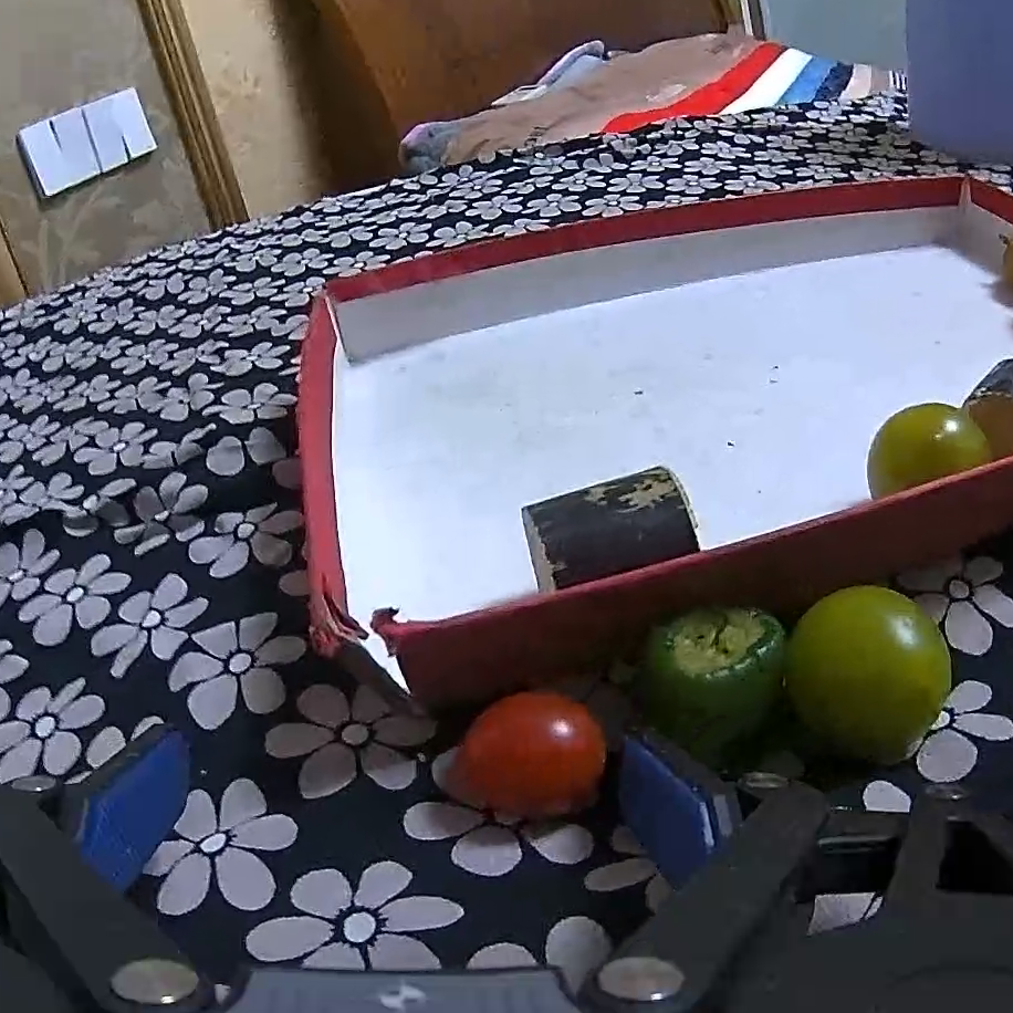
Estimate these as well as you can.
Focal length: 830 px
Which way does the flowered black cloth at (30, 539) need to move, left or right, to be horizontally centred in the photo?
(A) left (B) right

B

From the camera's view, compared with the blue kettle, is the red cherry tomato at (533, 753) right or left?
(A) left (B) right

A

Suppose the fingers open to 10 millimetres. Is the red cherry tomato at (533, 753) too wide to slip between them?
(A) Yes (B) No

A

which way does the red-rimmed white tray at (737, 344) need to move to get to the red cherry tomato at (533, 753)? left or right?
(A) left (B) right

A

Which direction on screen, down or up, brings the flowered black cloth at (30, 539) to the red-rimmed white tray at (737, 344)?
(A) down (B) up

B

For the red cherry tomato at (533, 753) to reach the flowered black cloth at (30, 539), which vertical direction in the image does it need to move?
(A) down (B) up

B

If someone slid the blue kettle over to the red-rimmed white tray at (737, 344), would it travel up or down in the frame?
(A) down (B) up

A

